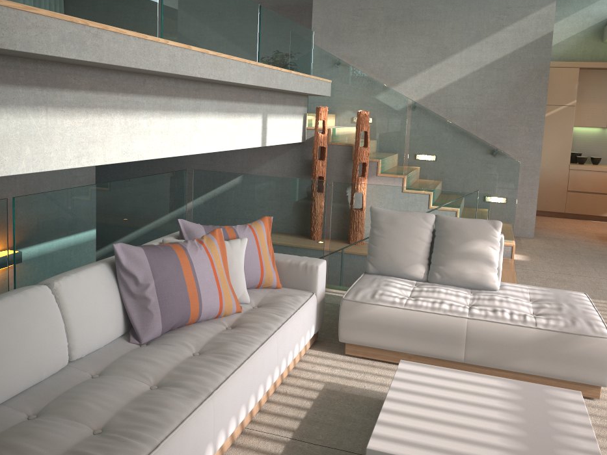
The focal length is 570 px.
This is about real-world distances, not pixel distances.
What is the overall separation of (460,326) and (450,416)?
3.11 feet

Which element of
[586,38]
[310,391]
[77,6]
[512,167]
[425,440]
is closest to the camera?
[425,440]

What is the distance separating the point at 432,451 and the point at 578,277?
4341mm

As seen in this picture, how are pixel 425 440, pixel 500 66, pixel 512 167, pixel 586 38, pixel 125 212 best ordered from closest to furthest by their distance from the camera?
pixel 425 440
pixel 125 212
pixel 512 167
pixel 500 66
pixel 586 38

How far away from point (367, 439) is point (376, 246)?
1.65 meters

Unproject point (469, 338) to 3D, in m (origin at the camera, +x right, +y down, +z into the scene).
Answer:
(0.99, 0.66, 3.52)

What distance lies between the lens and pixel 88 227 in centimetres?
418

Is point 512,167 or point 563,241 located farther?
point 563,241

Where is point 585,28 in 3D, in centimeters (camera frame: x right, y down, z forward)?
(478, -336, 953)

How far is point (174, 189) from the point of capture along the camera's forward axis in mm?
5259

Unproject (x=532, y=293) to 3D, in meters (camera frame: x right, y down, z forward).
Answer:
(1.59, 0.46, 4.06)

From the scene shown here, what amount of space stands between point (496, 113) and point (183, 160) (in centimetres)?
431

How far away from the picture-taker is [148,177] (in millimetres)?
4831

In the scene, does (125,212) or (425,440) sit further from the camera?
(125,212)

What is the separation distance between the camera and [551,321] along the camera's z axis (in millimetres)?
3458

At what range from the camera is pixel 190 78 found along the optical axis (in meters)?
4.01

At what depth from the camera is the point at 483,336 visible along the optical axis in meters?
3.49

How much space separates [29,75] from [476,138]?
5.10m

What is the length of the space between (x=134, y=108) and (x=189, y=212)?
4.25 m

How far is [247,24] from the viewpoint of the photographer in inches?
195

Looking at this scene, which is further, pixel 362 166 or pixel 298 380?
pixel 362 166

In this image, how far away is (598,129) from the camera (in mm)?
9765

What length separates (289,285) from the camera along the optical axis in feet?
12.8
